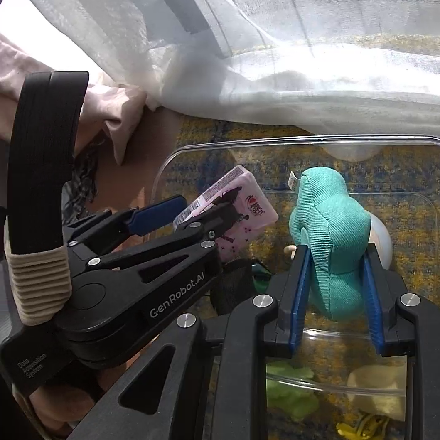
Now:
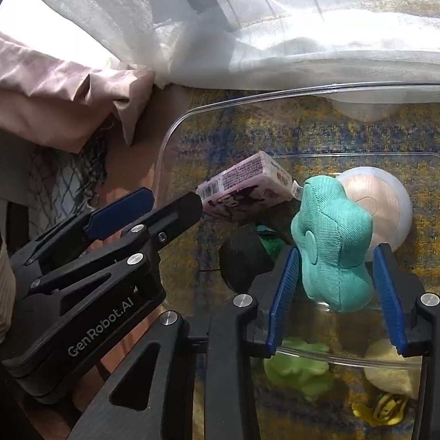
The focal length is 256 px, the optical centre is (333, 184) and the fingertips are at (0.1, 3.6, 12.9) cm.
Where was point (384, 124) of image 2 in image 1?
[368, 164]
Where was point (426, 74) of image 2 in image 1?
[411, 115]
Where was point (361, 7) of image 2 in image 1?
[350, 42]
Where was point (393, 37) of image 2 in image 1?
[380, 75]
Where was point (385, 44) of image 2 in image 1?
[372, 81]
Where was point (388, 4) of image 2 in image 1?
[377, 39]
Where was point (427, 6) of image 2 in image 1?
[415, 42]
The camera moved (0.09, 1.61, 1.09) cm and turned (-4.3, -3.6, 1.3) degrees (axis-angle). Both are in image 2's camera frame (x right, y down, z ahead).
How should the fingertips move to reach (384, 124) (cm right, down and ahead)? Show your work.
Same point in image 1: (368, 164)
Lens distortion: too large to triangulate
Estimated depth ≈ 22.2 cm
Right of the camera ≈ 4.5 cm
Down from the camera ≈ -5.4 cm
Offset = (right, down, depth) − fingertips = (4.5, -5.4, 22.2) − (0.1, 3.6, 12.9) = (4.4, -9.0, 9.3) cm
Would closing now pinch that exact spot? no
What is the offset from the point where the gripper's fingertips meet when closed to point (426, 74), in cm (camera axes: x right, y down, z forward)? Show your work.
Same point in image 1: (411, 115)
Lens distortion: too large to triangulate
Estimated depth ≈ 20.9 cm
Right of the camera ≈ 8.6 cm
Down from the camera ≈ -10.1 cm
Offset = (right, down, depth) − fingertips = (8.6, -10.1, 20.9) − (0.1, 3.6, 12.9) = (8.5, -13.7, 8.0) cm
Would closing now pinch that exact spot? no
